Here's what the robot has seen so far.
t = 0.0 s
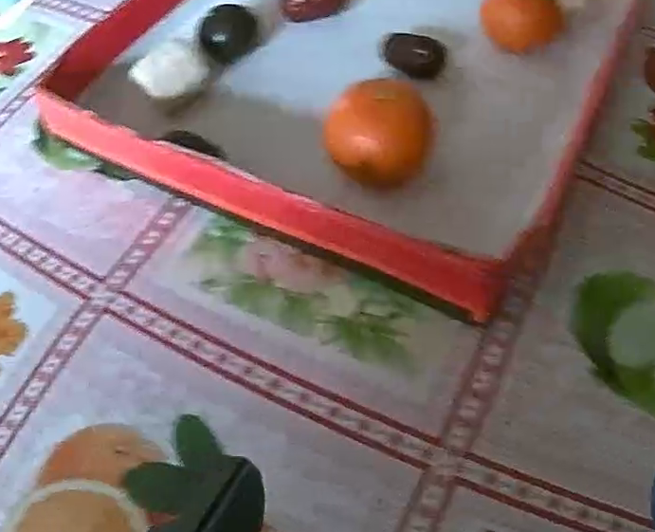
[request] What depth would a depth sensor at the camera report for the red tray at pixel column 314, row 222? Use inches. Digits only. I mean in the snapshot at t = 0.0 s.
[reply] 6.4
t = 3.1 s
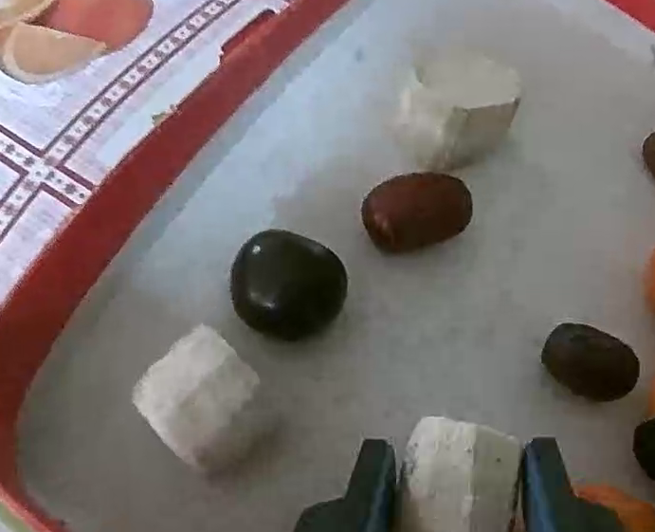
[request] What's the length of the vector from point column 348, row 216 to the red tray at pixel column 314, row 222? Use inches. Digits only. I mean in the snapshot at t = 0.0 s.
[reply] 0.5
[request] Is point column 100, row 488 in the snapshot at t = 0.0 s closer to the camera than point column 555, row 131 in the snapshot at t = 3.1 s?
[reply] yes
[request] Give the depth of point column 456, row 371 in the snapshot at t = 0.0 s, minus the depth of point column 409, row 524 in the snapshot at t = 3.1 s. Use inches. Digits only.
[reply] 2.3
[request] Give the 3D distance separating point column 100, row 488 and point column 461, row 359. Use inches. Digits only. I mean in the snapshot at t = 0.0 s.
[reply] 4.3
